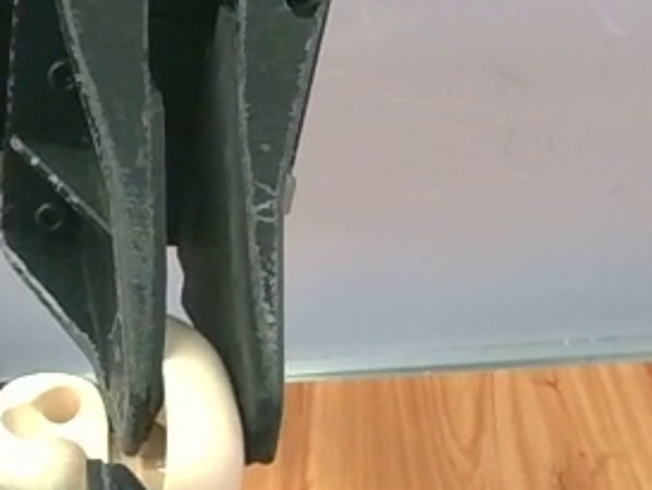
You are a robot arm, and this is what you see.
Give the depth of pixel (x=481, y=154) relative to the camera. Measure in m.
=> It's roughly 0.777 meters from the lens.
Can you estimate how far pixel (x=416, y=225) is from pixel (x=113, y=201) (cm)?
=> Straight line: 65.1 centimeters.
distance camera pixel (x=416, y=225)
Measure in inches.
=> It's roughly 31.9 inches from the lens.
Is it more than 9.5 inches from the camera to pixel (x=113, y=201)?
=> no
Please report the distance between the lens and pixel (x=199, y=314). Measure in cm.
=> Its depth is about 18.8 centimeters.
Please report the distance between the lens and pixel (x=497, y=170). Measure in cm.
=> Depth: 78.6 centimeters.
